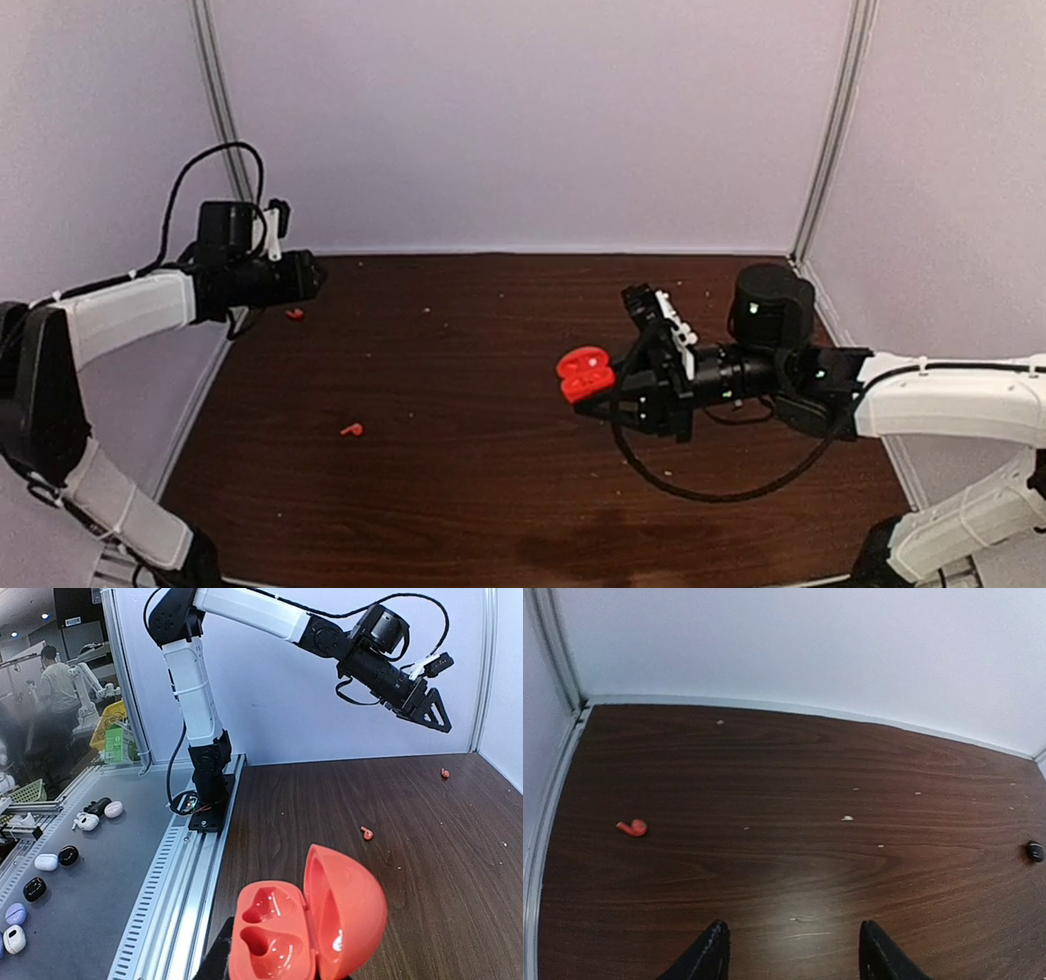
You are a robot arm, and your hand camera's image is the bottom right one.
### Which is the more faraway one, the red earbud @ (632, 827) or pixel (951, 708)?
pixel (951, 708)

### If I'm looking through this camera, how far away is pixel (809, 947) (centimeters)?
24.7 centimeters

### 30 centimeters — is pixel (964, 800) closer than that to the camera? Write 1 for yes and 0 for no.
0

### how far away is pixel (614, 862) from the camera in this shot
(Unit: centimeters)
23.8 centimeters

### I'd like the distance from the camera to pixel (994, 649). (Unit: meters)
0.338 meters

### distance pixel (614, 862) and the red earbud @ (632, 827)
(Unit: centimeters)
4.2 centimeters

